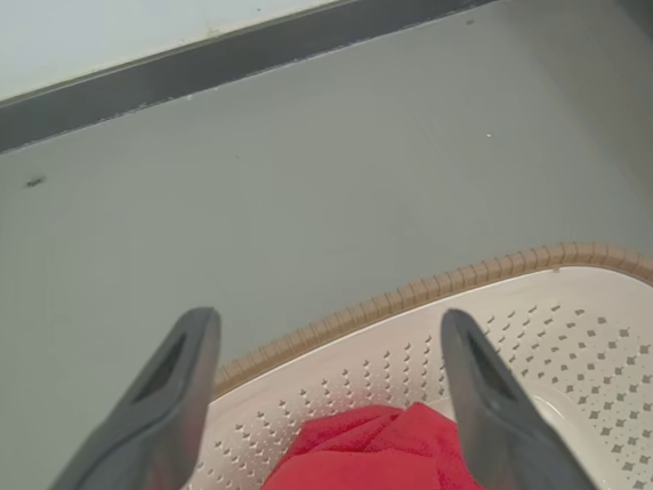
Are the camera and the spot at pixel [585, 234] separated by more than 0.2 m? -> yep
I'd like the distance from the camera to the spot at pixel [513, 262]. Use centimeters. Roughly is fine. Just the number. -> 28
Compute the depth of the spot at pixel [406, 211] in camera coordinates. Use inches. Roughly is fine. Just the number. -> 19
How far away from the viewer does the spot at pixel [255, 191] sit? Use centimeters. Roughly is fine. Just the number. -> 51
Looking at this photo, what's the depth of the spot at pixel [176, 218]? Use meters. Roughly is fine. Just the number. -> 0.50
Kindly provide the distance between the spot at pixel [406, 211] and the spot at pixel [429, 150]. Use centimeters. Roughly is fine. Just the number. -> 7
